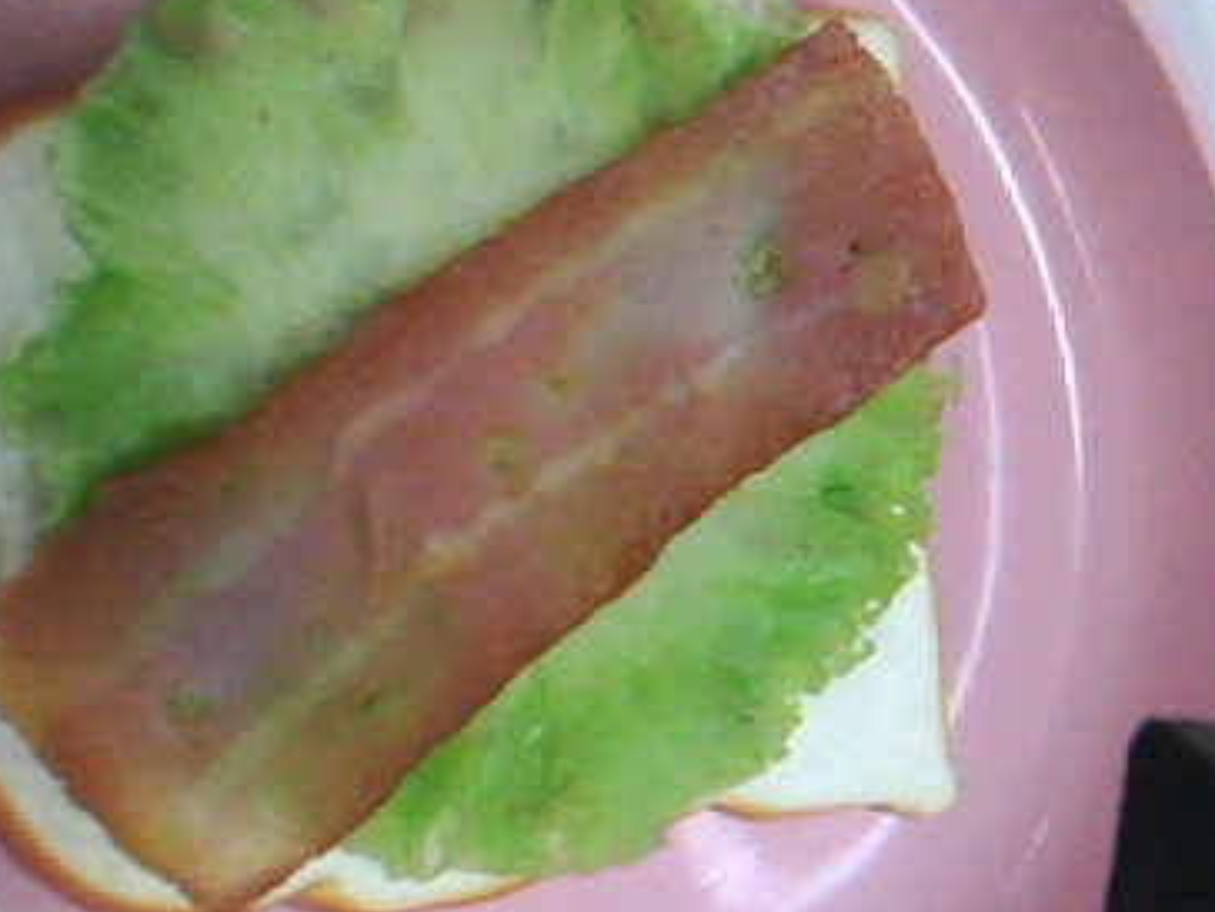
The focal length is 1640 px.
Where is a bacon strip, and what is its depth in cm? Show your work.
Position in the image: (288, 606)
Edges: (72, 784), (902, 101)
Apparent size = √((902 − 72)² + (784 − 101)²) = 1075 px
Real size ≈ 12.6 cm
Depth = focal length × real size ÷ apparent size = 1640 × 12.6 ÷ 1075 = 19.2 cm
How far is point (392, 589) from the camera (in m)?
0.180
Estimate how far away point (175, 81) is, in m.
0.179
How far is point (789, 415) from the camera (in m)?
0.198
